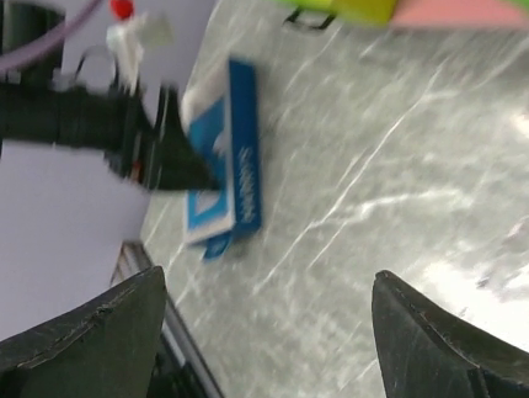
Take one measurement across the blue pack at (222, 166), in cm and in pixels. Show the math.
Physical span ≈ 20.3 cm
Edge pixels: (221, 66), (224, 252)
Apparent span = √((224 - 221)² + (252 - 66)²) = 186 px
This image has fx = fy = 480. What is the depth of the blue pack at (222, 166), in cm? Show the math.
Depth = focal length · physical span / apparent span = 480 · 20.3 / 186 = 52.4 cm
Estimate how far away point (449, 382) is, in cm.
7.7
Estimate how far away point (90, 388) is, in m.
0.09
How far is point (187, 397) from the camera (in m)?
0.56
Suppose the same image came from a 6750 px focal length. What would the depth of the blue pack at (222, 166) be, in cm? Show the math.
Depth = focal length · physical span / apparent span = 6750 · 20.3 / 186 = 736.7 cm
